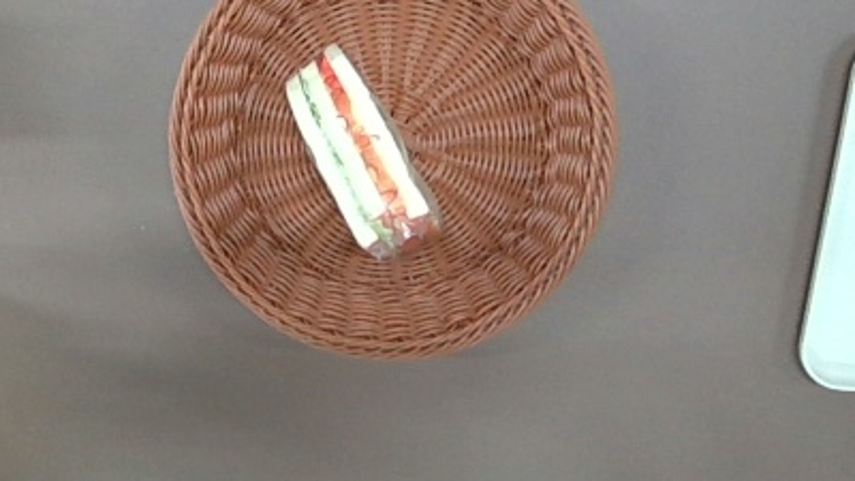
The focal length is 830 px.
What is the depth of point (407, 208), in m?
0.48
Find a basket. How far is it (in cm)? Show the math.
Location: (479, 58)
Opposite edges: (169, 134), (614, 134)
Apparent size = 614 − 169 = 445 px
Real size ≈ 29.1 cm
Depth = focal length × real size / apparent size = 830 × 29.1 / 445 = 54.3 cm
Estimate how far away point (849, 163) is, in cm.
58.6
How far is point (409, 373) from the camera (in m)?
0.64
